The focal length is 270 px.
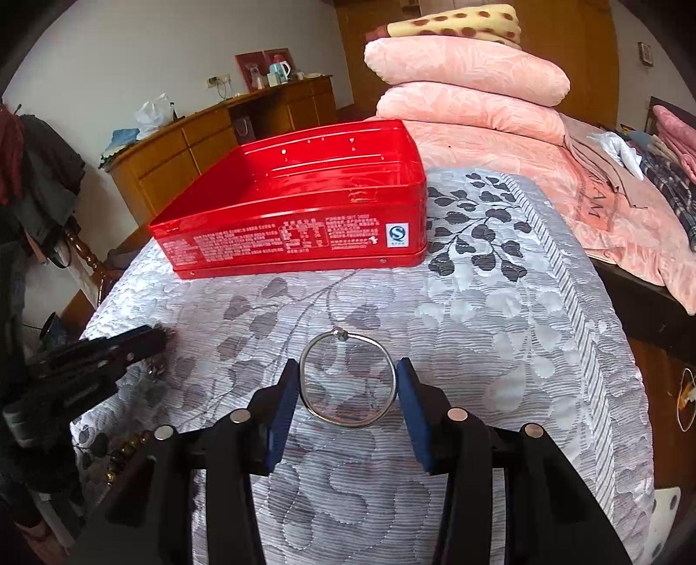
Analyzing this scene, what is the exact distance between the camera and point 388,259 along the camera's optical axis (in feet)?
0.643

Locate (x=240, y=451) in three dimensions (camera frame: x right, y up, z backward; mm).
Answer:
(-30, -43, -60)

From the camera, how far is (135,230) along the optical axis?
143.0 centimetres

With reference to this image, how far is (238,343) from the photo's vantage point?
0.177 meters

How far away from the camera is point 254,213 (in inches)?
6.93

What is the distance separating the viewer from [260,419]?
0.076 m

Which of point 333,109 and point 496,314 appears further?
point 333,109

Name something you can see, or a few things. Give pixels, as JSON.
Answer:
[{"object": "silver bangle", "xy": [347, 379]}]

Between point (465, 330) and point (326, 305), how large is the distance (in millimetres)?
96

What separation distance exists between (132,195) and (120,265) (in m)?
0.436

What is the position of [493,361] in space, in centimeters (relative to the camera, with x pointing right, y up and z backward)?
(8.5, -3.8, -13.7)

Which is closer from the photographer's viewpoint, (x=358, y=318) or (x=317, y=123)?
(x=358, y=318)

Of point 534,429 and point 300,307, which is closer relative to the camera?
point 534,429

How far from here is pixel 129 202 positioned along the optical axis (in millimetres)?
1235

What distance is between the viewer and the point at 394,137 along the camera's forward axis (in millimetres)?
317

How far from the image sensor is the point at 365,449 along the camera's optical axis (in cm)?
11.9

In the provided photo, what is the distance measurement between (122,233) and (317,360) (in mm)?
2020

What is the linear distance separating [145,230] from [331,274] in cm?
187.8
